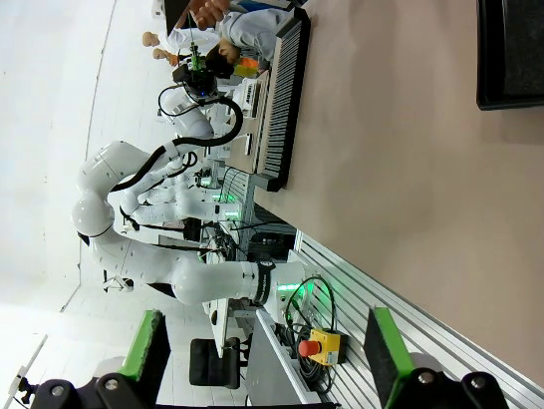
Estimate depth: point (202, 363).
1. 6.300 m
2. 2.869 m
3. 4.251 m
2

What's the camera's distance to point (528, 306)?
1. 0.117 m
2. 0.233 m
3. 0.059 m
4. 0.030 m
2

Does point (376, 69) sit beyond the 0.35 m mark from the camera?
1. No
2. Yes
2

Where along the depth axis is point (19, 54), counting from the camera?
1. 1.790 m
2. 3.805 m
2

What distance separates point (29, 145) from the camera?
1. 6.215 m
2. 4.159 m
2

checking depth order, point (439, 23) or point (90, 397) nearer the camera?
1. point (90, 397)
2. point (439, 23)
1

